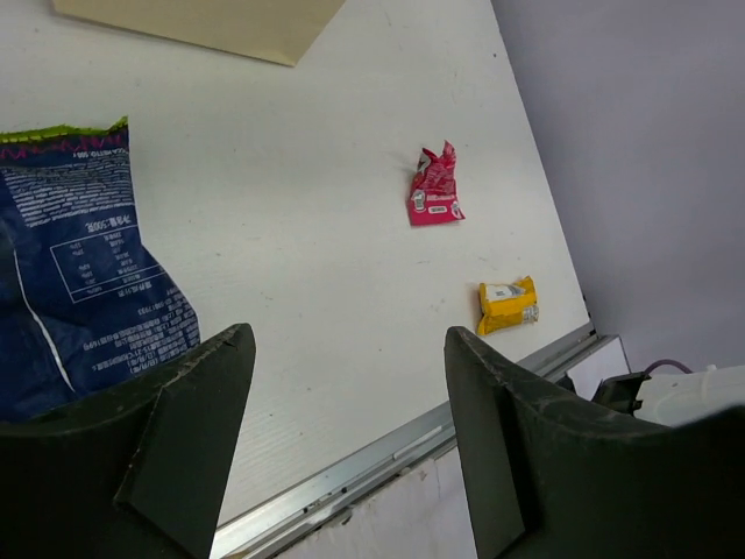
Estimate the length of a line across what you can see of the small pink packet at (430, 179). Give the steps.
Actual size ≈ 8.7 cm
Opposite edges: (427, 151), (437, 223)
Size in the image = √((437 - 427)² + (223 - 151)²) = 73 px
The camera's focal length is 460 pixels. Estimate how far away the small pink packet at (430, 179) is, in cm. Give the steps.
Distance = focal length × actual size / size in the image = 460 × 8.7 / 73 = 54.8 cm
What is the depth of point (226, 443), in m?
0.124
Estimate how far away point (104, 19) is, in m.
0.341
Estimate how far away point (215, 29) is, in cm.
37.9
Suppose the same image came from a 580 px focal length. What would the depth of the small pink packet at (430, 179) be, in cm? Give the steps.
Distance = focal length × actual size / size in the image = 580 × 8.7 / 73 = 69.1 cm
